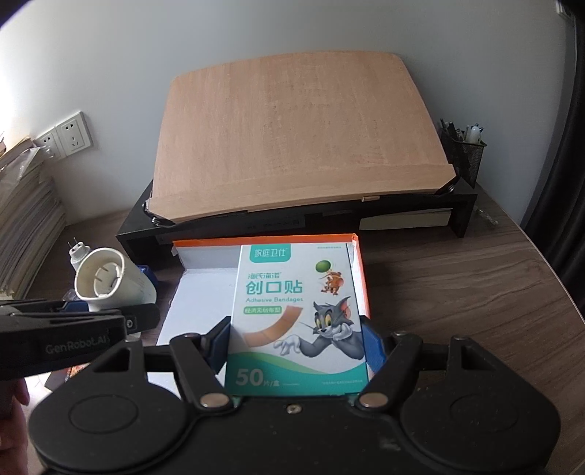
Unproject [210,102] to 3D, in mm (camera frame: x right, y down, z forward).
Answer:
(-123, -228, 343)

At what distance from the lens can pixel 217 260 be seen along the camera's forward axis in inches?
13.47

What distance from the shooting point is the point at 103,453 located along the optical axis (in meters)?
0.032

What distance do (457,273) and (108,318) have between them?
36.1 cm

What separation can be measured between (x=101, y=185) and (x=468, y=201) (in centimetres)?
69.8

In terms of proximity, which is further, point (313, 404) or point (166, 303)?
point (166, 303)

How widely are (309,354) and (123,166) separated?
0.555 metres

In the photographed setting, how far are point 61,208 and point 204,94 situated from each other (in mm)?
491

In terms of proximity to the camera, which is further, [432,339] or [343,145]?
[343,145]

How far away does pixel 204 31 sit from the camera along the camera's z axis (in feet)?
1.040

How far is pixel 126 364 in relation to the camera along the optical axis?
0.074 metres

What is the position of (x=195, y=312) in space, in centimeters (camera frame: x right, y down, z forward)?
(-11.5, 6.7, 30.5)

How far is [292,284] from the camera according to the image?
0.467 feet

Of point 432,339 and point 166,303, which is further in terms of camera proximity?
point 166,303

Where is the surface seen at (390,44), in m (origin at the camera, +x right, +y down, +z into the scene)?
(0.167, -0.365, 0.342)

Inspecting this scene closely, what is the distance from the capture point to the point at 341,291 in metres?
0.139

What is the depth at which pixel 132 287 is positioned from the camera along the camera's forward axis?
15.8 cm

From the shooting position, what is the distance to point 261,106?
0.335 metres

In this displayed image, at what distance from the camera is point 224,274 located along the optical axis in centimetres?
34.4

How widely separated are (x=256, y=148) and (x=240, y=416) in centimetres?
32.1

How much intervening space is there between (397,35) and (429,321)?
458mm

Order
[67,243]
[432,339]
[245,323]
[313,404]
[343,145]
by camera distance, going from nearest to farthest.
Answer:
[313,404] < [245,323] < [432,339] < [343,145] < [67,243]

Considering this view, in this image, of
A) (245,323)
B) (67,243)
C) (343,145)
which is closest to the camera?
(245,323)
